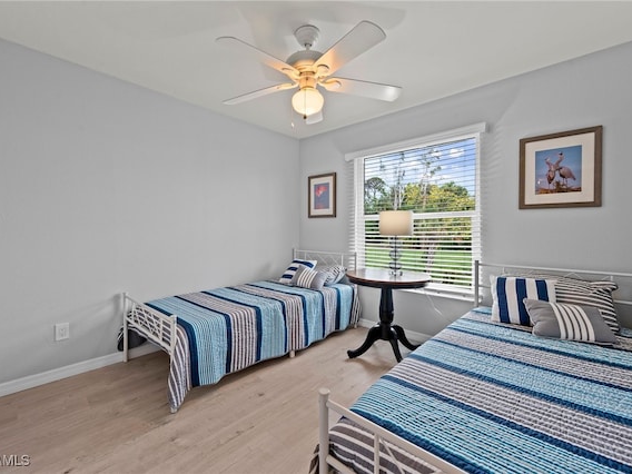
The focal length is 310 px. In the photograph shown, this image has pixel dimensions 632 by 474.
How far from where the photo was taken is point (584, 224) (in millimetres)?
2384

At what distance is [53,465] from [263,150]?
133 inches

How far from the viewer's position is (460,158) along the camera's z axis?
120 inches

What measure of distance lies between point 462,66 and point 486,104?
529 millimetres

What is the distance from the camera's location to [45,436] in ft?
5.81

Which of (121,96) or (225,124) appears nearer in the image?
(121,96)

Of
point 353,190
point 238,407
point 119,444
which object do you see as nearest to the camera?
point 119,444

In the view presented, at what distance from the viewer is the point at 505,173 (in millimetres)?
2735

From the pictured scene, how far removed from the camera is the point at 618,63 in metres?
2.26

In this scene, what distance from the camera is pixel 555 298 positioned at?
2.16m

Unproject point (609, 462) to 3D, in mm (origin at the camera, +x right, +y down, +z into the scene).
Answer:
(850, 654, 925)

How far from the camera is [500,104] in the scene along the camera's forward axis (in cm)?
276

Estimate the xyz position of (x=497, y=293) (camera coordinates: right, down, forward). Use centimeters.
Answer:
(135, 42, 235)

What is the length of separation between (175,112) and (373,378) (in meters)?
3.09

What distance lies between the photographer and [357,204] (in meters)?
3.84

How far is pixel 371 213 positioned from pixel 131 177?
253 centimetres

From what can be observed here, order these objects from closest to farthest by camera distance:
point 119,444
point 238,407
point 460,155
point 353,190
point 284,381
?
1. point 119,444
2. point 238,407
3. point 284,381
4. point 460,155
5. point 353,190

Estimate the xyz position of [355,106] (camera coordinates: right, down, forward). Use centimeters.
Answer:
(41, -136, 325)

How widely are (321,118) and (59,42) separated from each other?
76.6 inches

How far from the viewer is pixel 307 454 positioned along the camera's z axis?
1678 mm

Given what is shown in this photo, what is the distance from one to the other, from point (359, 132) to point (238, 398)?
9.98 ft

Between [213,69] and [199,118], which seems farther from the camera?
[199,118]

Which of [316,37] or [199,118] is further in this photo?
[199,118]
